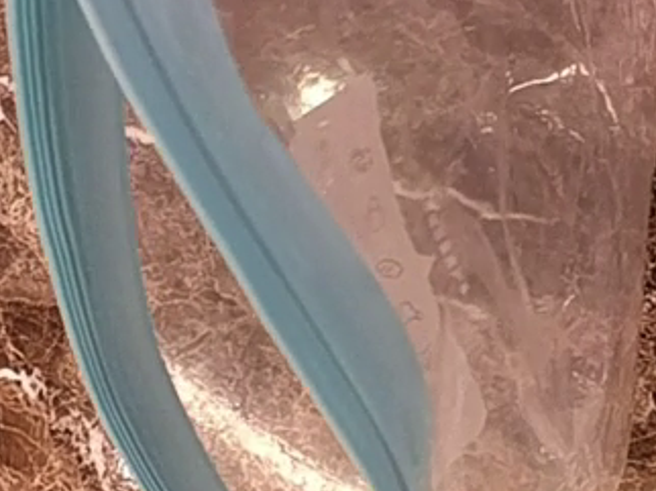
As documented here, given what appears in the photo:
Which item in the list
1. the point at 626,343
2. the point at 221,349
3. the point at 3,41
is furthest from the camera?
the point at 3,41

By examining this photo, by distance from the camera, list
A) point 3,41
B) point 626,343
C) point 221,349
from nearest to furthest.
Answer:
point 626,343 → point 221,349 → point 3,41

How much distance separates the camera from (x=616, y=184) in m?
0.207

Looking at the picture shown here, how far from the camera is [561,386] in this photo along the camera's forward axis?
208 mm

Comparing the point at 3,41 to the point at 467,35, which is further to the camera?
the point at 3,41

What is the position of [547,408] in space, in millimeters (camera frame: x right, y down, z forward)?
(68, 52, 209)

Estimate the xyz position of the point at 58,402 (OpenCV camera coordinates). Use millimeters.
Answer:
(-111, 65, 269)

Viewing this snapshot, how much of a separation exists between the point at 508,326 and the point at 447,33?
96mm

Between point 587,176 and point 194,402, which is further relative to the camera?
point 194,402

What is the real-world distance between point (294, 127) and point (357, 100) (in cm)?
2.2

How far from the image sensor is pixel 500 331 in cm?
21.2

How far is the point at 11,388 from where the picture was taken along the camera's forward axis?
10.95 inches

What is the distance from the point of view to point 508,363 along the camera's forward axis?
8.33 inches

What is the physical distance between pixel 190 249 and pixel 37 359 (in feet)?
0.287

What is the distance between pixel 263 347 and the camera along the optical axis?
0.794 feet

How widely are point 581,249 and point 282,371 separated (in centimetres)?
10.8

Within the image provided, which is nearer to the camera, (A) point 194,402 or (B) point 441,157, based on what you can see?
(B) point 441,157

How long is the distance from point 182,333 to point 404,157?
0.341 feet

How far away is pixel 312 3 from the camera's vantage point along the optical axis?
0.727 ft

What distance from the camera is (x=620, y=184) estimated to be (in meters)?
0.207

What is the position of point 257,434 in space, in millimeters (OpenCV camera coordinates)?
(-26, 67, 241)

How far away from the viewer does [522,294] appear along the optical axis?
212 mm

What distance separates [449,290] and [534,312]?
28mm
